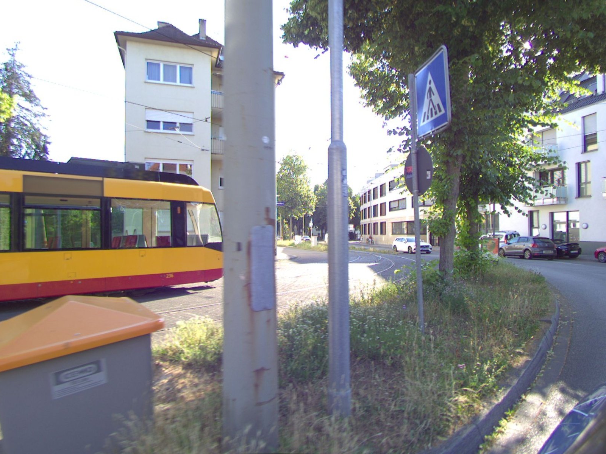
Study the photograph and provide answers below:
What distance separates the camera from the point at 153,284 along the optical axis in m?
9.64

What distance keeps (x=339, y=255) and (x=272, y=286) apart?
1698 centimetres

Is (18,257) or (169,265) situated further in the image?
(169,265)

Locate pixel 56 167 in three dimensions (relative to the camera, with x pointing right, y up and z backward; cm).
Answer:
(-579, 135, -851)

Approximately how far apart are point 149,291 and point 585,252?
29418 millimetres

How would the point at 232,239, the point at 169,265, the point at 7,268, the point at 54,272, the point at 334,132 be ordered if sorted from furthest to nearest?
the point at 169,265 > the point at 54,272 > the point at 7,268 > the point at 334,132 > the point at 232,239

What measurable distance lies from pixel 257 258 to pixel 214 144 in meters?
7.89

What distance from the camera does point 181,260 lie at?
1026 cm

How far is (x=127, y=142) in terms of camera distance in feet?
73.3

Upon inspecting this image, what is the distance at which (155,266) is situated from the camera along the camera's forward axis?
9.71 metres

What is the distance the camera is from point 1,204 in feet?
25.0

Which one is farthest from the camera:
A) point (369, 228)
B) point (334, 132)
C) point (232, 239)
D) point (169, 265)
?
point (369, 228)

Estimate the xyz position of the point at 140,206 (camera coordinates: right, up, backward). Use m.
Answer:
(-5.28, 0.66, -11.90)

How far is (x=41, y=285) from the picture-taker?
8051 millimetres

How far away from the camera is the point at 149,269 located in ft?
31.1

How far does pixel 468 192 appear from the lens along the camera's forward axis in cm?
1123

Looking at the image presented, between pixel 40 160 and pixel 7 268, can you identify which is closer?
pixel 7 268

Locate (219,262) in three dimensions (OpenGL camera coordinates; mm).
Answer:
(-2558, -1046, -11295)

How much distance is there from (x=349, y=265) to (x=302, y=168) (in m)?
52.7

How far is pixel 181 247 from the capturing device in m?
10.3

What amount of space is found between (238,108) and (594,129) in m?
32.7

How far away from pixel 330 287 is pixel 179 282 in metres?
4.41
